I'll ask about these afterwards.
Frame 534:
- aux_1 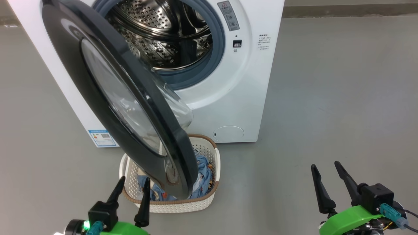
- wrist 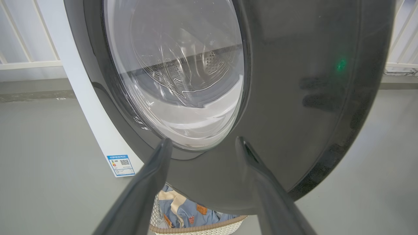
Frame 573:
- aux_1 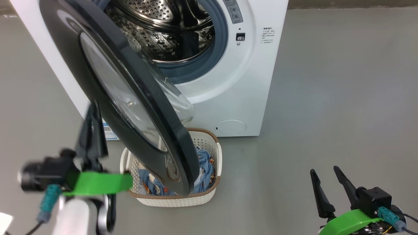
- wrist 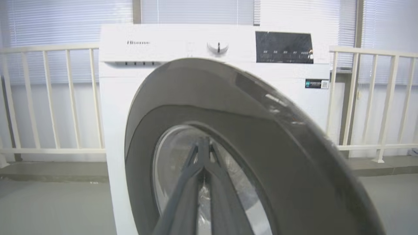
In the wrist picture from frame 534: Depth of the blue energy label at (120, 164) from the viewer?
~54.2cm.
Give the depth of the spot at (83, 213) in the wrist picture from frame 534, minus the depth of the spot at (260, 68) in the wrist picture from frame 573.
9.6cm.
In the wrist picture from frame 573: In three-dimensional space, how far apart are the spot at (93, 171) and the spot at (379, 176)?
~213.4cm.
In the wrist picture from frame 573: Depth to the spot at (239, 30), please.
~38.7cm.
